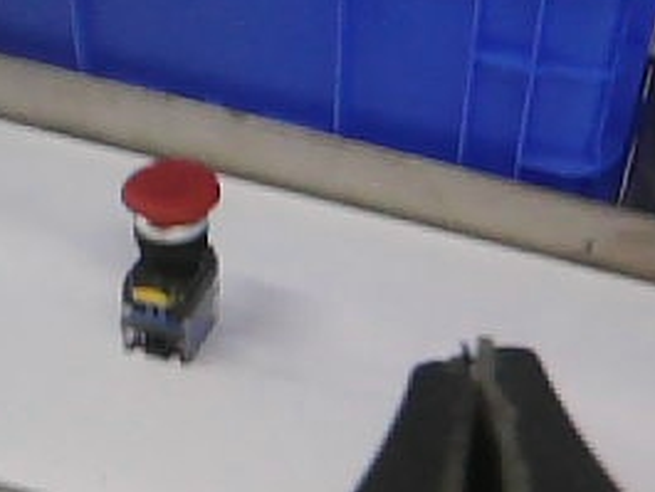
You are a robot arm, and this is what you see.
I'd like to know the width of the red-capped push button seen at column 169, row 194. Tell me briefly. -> 37 mm, roughly.
